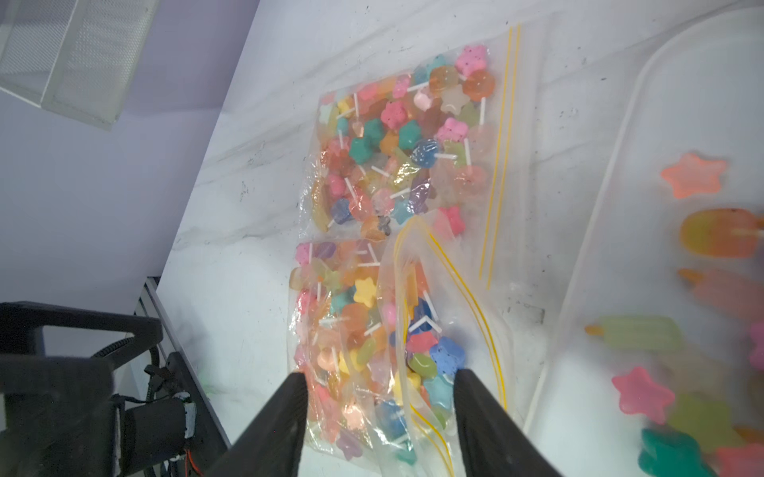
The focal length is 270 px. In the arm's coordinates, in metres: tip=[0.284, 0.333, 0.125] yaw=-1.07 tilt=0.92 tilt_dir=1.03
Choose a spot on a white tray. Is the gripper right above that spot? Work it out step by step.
White tray: at (582, 444)
Where the gripper would land: (463, 355)
Offset right in the image ~ 0.057 m
Offset up in the image ~ -0.036 m
Image right, in the arm's axes = (cos(yaw), sin(yaw)) = (cos(-1.07), sin(-1.07)) = (0.480, -0.877)
Image up, in the arm's axes = (-sin(yaw), cos(yaw)) = (0.877, 0.480)
Move = offset right * image right + offset up * image up = 0.057 * (0.480, -0.877) + (-0.036) * (0.877, 0.480) = (-0.004, -0.067) m
New position = tip + move = (0.284, 0.333) + (-0.004, -0.067) = (0.280, 0.266) m
Distance to move = sqrt((-0.004)**2 + (-0.067)**2) = 0.067 m
Lined up (within 0.02 m)? 0.067 >= 0.02, so no
